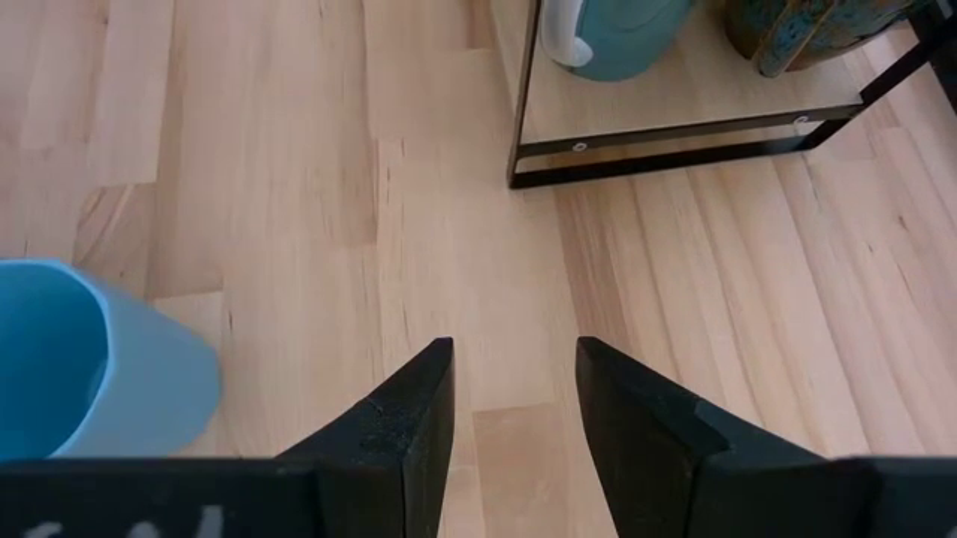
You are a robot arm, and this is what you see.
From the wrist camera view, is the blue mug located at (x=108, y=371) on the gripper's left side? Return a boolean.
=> True
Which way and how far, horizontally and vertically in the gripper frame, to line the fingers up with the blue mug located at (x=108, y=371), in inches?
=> Left 5.7 inches and down 1.6 inches
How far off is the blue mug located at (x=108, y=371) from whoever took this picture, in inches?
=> Around 6.9 inches
